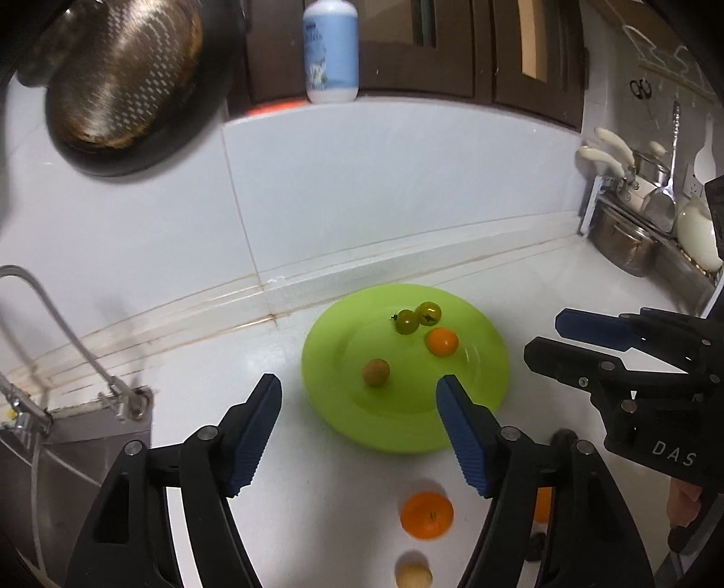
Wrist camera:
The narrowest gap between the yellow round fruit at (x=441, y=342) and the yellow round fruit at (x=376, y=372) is 5.3 centimeters.
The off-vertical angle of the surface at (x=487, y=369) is 73 deg.
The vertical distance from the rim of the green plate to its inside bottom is 1.6 centimeters.
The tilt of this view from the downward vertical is 50 deg.
